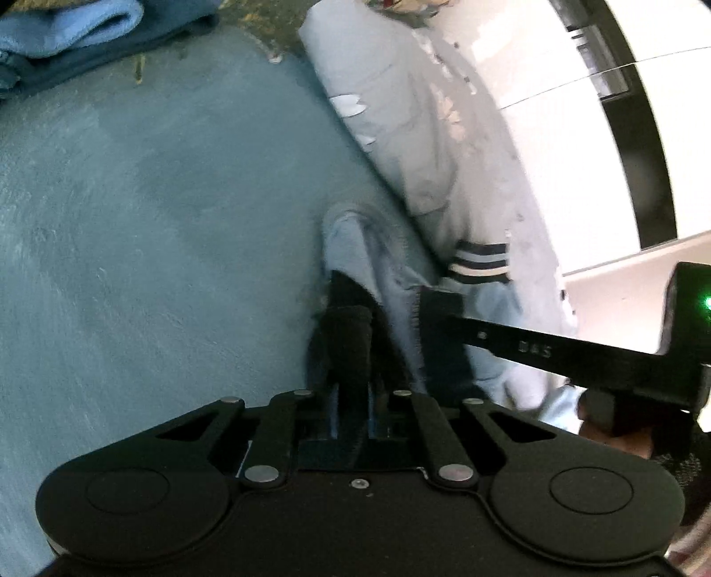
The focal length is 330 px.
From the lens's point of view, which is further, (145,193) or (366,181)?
(366,181)

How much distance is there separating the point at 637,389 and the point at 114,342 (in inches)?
10.47

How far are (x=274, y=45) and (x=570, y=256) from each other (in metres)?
1.90

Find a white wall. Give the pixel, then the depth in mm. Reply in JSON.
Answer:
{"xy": [577, 133], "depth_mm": 1183}

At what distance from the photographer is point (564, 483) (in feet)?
0.16

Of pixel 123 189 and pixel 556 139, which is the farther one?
pixel 556 139

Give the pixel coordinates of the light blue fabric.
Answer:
[355,239]

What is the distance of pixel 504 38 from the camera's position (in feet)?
3.30

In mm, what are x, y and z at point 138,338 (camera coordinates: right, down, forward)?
(-109, 20, 134)

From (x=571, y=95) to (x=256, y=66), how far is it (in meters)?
1.51

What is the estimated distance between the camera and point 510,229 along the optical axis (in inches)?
21.52

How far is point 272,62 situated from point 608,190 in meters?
1.75

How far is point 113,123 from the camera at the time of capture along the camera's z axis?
0.13m

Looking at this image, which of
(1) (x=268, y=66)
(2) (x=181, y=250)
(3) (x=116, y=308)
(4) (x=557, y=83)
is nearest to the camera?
(3) (x=116, y=308)

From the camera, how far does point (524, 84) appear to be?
3.692ft

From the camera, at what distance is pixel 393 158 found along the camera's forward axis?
0.30 meters

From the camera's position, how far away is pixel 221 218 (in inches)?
7.32

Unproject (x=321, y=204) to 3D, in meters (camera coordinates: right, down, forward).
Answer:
(-0.032, -0.073, 0.253)

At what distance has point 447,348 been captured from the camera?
228 millimetres
